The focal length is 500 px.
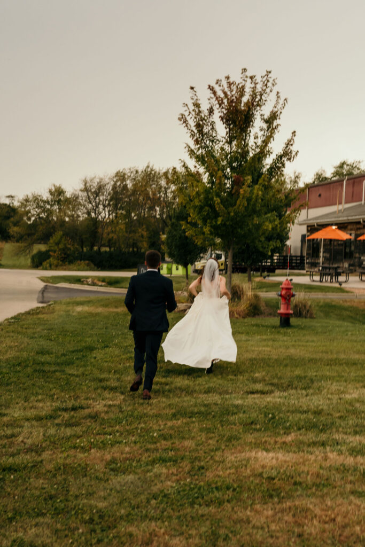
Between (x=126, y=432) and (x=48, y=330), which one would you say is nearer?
(x=126, y=432)

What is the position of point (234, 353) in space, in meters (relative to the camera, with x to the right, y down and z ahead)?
(0.77, 1.19, 7.40)

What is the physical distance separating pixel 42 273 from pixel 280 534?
38467mm

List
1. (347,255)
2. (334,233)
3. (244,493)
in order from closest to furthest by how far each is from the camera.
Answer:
(244,493) < (334,233) < (347,255)

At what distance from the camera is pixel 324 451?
4.36 meters

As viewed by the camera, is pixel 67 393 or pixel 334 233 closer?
pixel 67 393

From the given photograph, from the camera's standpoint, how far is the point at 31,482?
377 cm

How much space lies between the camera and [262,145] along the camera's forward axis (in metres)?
15.6

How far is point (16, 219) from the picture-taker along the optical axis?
61781mm

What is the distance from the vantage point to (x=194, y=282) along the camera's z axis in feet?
24.9

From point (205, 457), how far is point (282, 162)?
44.5ft

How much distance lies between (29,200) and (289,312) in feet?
181

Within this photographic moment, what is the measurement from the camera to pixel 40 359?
8312 millimetres

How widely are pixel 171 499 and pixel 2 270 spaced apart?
43690mm

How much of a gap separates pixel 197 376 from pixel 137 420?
7.16ft

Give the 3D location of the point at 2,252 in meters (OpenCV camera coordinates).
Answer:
(-21.85, -2.57, 60.94)

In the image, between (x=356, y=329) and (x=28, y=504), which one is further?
(x=356, y=329)

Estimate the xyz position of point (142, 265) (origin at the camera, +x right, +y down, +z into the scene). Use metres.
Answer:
(-1.36, -0.28, 16.98)

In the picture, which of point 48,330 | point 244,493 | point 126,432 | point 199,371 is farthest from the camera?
point 48,330

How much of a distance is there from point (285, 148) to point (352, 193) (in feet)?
94.1

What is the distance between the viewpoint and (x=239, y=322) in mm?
13227

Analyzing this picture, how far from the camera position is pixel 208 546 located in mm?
2939

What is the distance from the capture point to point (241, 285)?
16.2 metres
